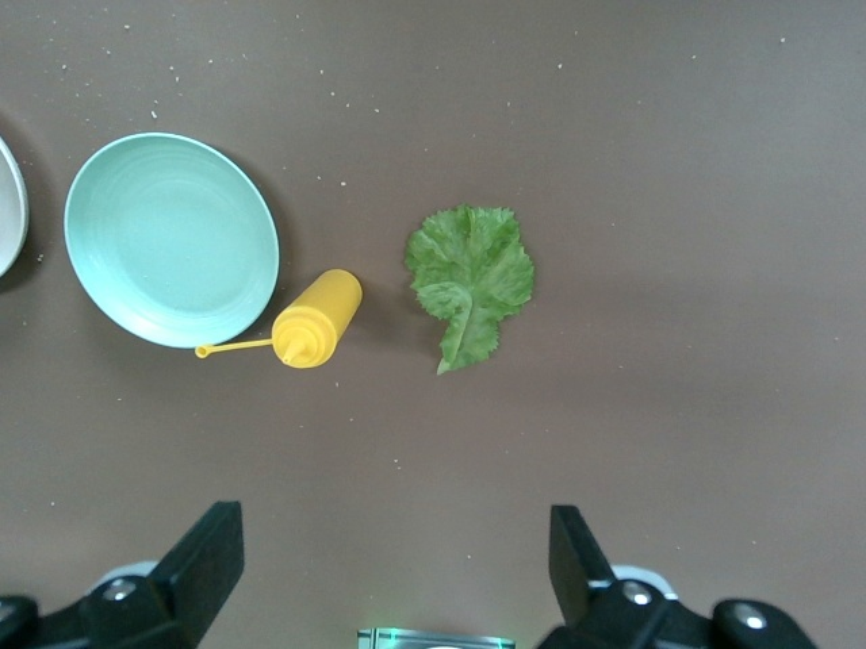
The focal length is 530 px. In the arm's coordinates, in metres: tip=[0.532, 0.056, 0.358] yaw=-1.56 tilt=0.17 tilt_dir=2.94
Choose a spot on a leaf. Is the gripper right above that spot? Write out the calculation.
Leaf: at (467, 260)
Spot straight below the gripper: (433, 290)
Gap right in the picture ≈ 0.032 m
Gap up in the picture ≈ 0.026 m
Picture right, in the arm's axes = (cos(yaw), sin(yaw)) = (cos(-1.56), sin(-1.56)) = (0.011, -1.000)
Picture up, in the arm's axes = (-sin(yaw), cos(yaw)) = (1.000, 0.011)
Move = gap right × picture right + gap up × picture up = 0.032 × (0.011, -1.000) + 0.026 × (1.000, 0.011) = (0.026, -0.032) m
Goal = tip + move = (0.532, 0.056) + (0.026, -0.032) = (0.558, 0.024) m
Distance to move = √(0.026² + (-0.032)²) = 0.041 m
Lined up (within 0.02 m)? 0.041 ≥ 0.02, so no
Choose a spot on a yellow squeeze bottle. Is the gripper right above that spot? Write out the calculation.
Yellow squeeze bottle: at (307, 330)
Spot straight below the gripper: (433, 290)
Gap right in the picture ≈ -0.084 m
Gap up in the picture ≈ -0.001 m
Picture right, in the arm's axes = (cos(yaw), sin(yaw)) = (cos(-1.56), sin(-1.56)) = (0.011, -1.000)
Picture up, in the arm's axes = (-sin(yaw), cos(yaw)) = (1.000, 0.011)
Move = gap right × picture right + gap up × picture up = -0.084 × (0.011, -1.000) + (-0.001) × (1.000, 0.011) = (-0.002, 0.084) m
Goal = tip + move = (0.532, 0.056) + (-0.002, 0.084) = (0.530, 0.140) m
Distance to move = √((-0.002)² + 0.084²) = 0.084 m
Lined up (within 0.02 m)? 0.084 ≥ 0.02, so no
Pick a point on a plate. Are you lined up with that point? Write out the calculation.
Plate: at (172, 246)
Spot straight below the gripper: (433, 290)
Gap right in the picture ≈ -0.249 m
Gap up in the picture ≈ 0.041 m
Picture right, in the arm's axes = (cos(yaw), sin(yaw)) = (cos(-1.56), sin(-1.56)) = (0.011, -1.000)
Picture up, in the arm's axes = (-sin(yaw), cos(yaw)) = (1.000, 0.011)
Move = gap right × picture right + gap up × picture up = -0.249 × (0.011, -1.000) + 0.041 × (1.000, 0.011) = (0.038, 0.249) m
Goal = tip + move = (0.532, 0.056) + (0.038, 0.249) = (0.570, 0.305) m
Distance to move = √(0.038² + 0.249²) = 0.252 m
Lined up (within 0.02 m)? 0.252 ≥ 0.02, so no
